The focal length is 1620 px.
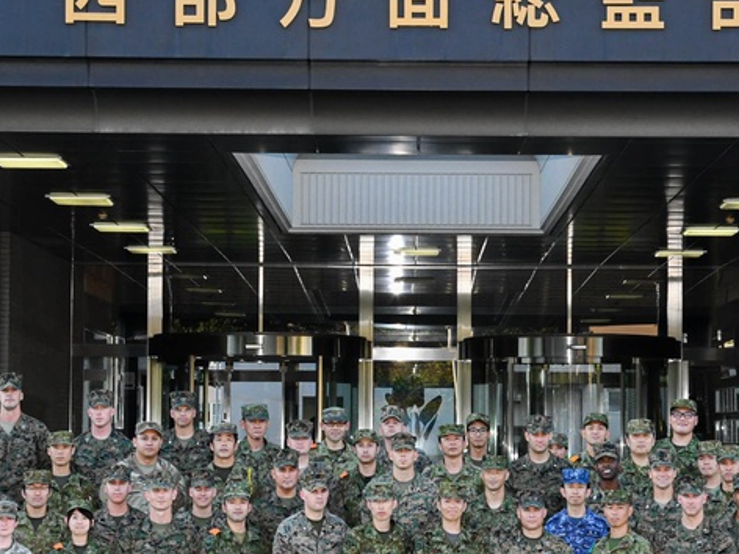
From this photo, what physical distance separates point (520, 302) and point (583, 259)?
7.58ft

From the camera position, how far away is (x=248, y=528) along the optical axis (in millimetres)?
10531

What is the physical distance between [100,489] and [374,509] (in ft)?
6.81

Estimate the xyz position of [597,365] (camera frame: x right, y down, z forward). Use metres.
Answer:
(2.99, 1.16, 21.25)

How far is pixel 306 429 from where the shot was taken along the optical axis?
12.3m

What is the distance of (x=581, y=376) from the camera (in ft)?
69.6

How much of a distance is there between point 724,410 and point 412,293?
4.79 m

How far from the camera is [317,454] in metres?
11.9

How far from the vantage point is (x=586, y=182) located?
53.1ft

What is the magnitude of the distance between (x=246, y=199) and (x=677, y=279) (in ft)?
26.9

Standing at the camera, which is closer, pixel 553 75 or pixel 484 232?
pixel 553 75

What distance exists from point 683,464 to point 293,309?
41.0ft

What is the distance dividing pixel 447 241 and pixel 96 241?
4628mm

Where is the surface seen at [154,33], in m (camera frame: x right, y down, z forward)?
(-1.63, -1.85, 12.32)

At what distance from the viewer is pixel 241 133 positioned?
12.8 m

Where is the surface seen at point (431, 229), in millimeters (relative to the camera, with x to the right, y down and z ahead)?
(730, -562, 19115)

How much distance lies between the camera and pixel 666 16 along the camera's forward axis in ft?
40.4

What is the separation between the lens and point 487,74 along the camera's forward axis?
492 inches

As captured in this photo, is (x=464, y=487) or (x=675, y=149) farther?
(x=675, y=149)

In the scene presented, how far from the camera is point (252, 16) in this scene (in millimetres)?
12329

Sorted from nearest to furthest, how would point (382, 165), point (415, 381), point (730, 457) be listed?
point (730, 457), point (382, 165), point (415, 381)

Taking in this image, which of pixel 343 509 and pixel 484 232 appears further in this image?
pixel 484 232

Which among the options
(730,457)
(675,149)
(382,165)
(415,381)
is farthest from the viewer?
(415,381)
